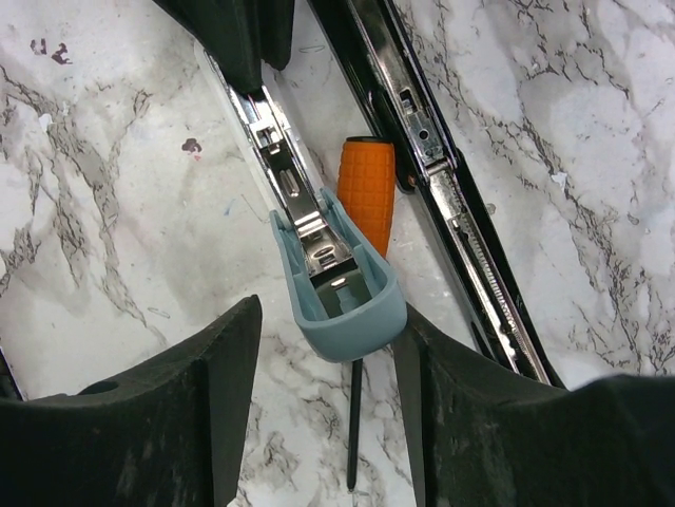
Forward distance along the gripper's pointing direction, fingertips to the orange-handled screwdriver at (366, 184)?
0.062 meters.

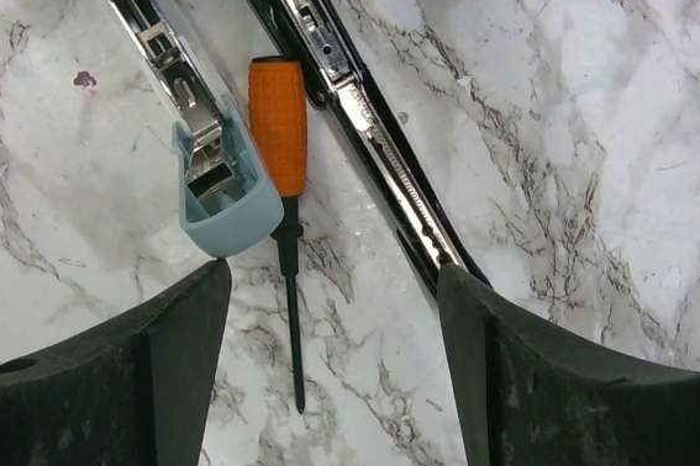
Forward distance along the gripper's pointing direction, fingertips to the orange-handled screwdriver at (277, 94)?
0.097 meters.

